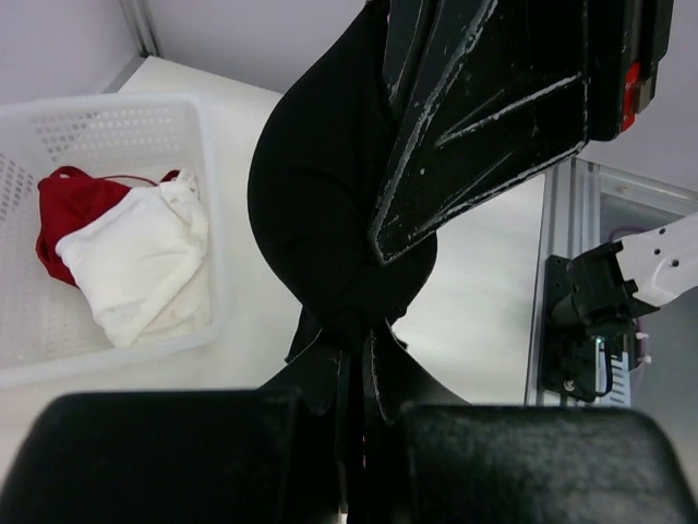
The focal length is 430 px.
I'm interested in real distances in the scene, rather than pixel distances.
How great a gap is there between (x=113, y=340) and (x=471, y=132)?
0.453m

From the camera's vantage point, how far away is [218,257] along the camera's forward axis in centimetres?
44.8

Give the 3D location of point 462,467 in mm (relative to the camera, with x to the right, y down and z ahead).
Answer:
(8, 15, 30)

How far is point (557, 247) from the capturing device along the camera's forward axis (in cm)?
62.6

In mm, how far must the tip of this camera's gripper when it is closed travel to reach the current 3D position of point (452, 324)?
425

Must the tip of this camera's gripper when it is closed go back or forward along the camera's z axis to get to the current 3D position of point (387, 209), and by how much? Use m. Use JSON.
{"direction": "back", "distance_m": 0.034}

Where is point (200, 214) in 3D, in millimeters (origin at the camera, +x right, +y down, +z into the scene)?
(-180, -56, 495)

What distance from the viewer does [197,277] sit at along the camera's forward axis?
49.4 centimetres

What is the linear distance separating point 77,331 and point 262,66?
50.9 centimetres

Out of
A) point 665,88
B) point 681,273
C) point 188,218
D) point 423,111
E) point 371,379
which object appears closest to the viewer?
point 371,379

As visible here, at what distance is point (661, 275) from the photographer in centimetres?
40.1

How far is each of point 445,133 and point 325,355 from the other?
0.068 m

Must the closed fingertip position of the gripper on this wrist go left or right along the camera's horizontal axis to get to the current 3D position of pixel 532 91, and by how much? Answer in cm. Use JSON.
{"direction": "right", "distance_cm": 5.1}

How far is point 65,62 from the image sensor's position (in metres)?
0.605

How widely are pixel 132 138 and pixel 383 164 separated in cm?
57.0

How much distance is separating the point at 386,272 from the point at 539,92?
6.8 cm

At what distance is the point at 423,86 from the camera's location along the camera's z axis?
0.109 m

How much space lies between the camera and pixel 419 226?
0.408ft

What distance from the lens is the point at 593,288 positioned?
452 mm

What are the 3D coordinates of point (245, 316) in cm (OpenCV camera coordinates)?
(-13.4, 6.6, 52.5)

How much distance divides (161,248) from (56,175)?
207 mm

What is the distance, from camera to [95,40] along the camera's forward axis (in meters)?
0.647

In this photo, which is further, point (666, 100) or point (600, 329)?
point (666, 100)

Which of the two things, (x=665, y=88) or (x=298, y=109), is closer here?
(x=298, y=109)

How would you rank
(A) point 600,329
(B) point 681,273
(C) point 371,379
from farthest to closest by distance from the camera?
(A) point 600,329, (B) point 681,273, (C) point 371,379

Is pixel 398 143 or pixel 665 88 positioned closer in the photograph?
pixel 398 143

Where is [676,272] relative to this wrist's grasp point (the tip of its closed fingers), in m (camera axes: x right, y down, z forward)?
(0.301, -0.010, 0.245)
